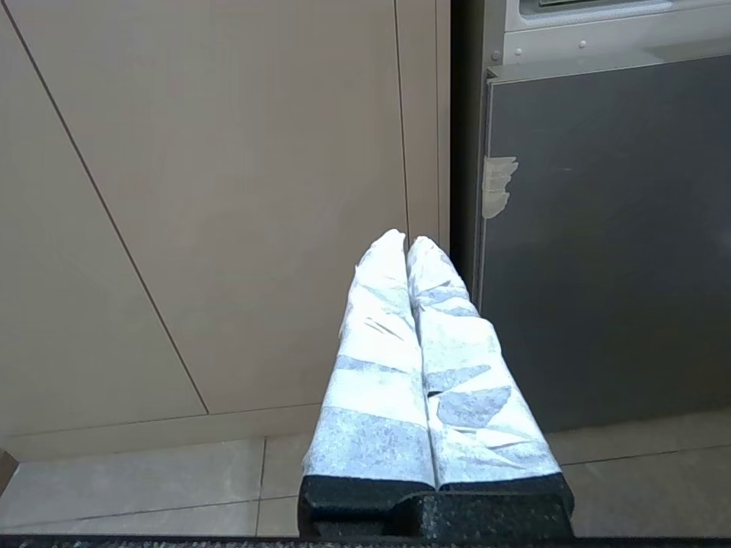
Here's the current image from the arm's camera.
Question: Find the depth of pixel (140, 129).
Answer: 26.4 in

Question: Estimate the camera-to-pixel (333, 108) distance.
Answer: 26.7 in

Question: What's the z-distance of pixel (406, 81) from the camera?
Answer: 26.2 in

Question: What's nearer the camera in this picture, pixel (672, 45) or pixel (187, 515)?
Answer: pixel (672, 45)

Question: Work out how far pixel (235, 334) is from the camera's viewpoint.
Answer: 36.7 in

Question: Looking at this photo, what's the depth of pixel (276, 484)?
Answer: 41.6 in

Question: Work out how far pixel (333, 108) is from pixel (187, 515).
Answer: 34.2 in

